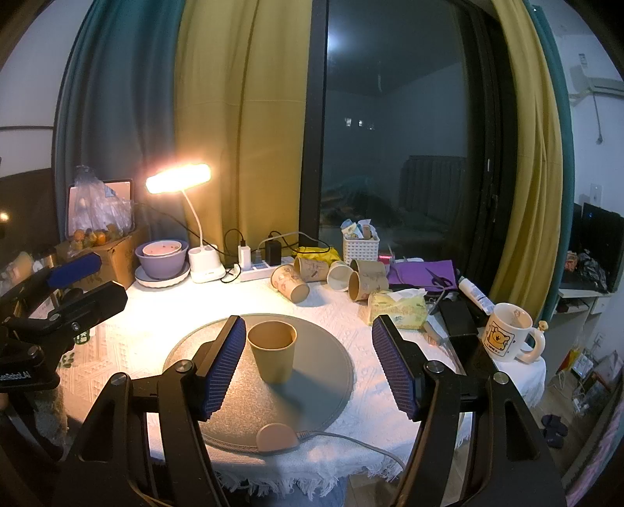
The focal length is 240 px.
In camera coordinates, the cabled puck at (275, 437) has a depth of 229 millimeters.
The z-distance from the camera to the spot at (371, 59) is 740 millimeters.
The estimated depth of the lit desk lamp at (178, 182) from the camera is 474 millimeters.
